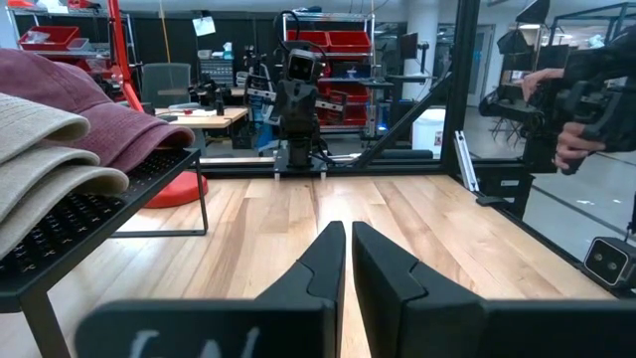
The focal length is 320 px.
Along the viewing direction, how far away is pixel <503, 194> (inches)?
32.1 inches
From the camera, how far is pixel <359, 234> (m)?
0.094 meters
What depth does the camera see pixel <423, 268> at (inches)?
2.8 inches
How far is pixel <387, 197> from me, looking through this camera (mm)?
653 millimeters
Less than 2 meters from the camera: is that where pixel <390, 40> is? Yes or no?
no
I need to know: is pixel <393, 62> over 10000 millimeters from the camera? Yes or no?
no
